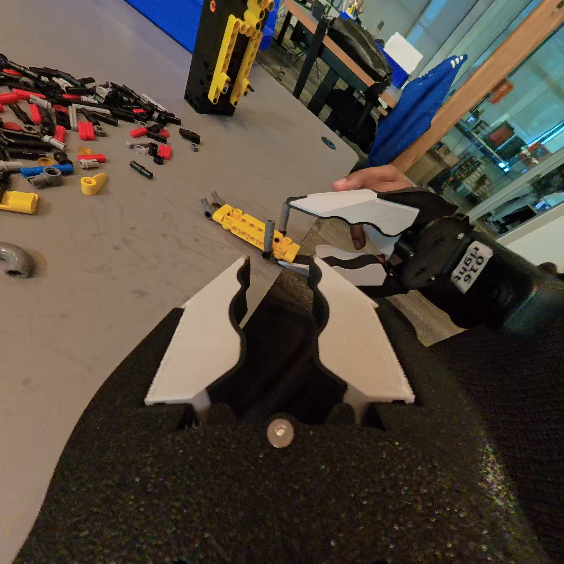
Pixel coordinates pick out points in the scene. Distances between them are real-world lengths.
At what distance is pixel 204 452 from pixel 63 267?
5.14 inches

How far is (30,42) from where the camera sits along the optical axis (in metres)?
0.193

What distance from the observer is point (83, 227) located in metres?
0.139

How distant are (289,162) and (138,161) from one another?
194mm

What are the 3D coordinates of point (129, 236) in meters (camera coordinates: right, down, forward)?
(-0.097, -0.029, 0.151)

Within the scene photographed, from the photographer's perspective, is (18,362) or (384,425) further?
(18,362)

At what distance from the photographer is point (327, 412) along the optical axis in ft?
0.555

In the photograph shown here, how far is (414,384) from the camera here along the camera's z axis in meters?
0.066

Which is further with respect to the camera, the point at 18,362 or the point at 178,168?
the point at 178,168

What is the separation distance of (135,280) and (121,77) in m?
0.227

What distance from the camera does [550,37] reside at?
4.135 metres

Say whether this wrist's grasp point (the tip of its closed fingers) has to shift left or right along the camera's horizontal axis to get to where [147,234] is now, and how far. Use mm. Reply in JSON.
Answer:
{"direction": "left", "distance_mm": 90}

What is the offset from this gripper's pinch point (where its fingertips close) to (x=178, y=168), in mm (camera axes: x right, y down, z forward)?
(-90, -84, 53)

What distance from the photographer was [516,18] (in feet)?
12.836

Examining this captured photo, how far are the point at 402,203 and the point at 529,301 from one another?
0.320 feet

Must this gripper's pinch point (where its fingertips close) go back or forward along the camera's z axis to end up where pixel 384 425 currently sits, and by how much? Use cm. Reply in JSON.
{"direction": "back", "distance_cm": 9.5}

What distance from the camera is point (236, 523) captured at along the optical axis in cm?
4.0

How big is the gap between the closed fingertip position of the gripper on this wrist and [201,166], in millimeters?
138

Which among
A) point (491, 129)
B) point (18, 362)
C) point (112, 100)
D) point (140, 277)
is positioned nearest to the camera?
point (18, 362)

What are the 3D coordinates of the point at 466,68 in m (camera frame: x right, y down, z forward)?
(3.492, -4.060, 4.489)

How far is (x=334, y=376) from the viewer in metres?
0.068

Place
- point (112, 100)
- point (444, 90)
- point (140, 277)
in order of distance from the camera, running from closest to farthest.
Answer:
point (140, 277)
point (112, 100)
point (444, 90)

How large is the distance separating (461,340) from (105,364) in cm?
28.7

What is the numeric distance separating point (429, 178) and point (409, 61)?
8.150 feet

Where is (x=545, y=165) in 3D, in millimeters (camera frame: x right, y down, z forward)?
(2928, -1292, 2625)

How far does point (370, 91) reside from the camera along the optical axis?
122.5 centimetres
